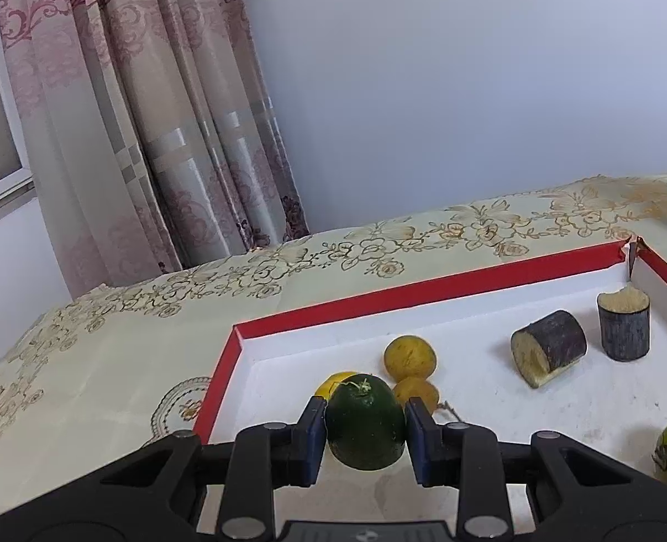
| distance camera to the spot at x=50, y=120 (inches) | 23.8 |
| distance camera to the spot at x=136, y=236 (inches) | 29.0 |
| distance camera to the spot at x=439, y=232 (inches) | 16.8 |
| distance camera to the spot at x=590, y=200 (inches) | 16.3 |
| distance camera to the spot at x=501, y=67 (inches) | 33.2 |
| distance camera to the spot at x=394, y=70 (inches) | 37.9 |
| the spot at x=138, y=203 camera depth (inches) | 29.2 |
